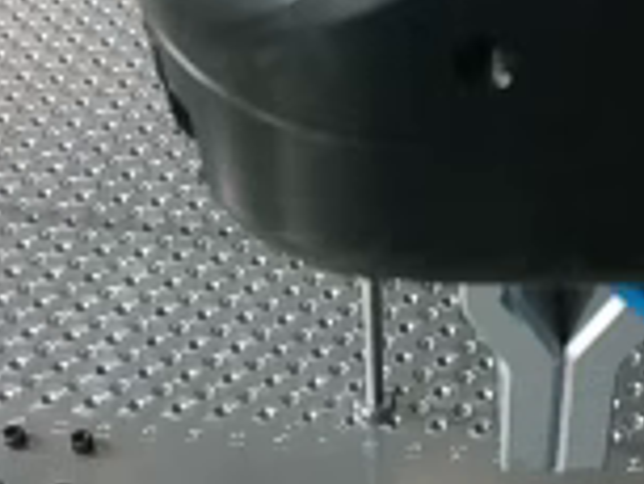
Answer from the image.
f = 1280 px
depth to the spot at (309, 448) (cm):
57.3
depth to the spot at (216, 305) (cm):
64.1
depth to the spot at (94, 448) (cm):
57.9
depth to the spot at (216, 326) (cm):
63.0
depth to the spot at (300, 267) (cm):
66.0
depth to the spot at (31, 153) (cm):
73.3
